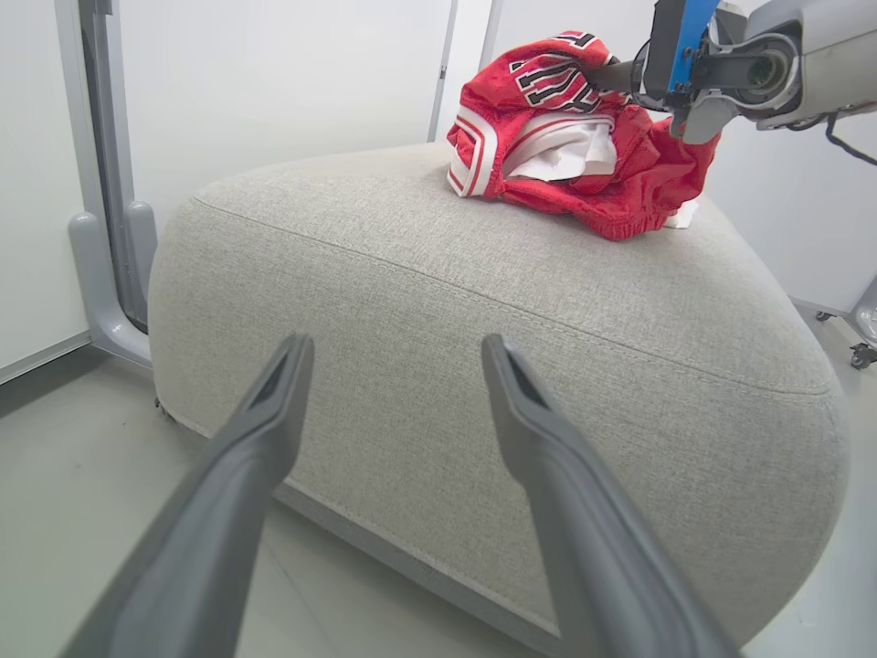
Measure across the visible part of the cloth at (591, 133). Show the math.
Real span ≈ 20.0 cm
Opposite edges: (461, 96), (707, 167)
Span in pixels = √((707 − 461)² + (167 − 96)²) = 256 px
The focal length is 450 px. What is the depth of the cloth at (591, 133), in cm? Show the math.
Depth = focal length × real span ÷ span in pixels = 450 × 20.0 ÷ 256 = 35.2 cm
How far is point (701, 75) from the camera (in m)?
0.27
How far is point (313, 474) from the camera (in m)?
0.38
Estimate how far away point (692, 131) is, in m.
0.30
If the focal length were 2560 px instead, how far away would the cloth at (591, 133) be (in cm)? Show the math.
Depth = focal length × real span ÷ span in pixels = 2560 × 20.0 ÷ 256 = 200.0 cm
